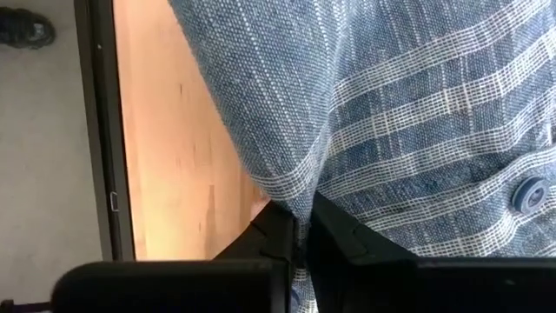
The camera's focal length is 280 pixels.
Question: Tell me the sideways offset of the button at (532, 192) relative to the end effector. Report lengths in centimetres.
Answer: 10.5 centimetres right

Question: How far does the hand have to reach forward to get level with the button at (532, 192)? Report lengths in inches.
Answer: roughly 0.7 inches

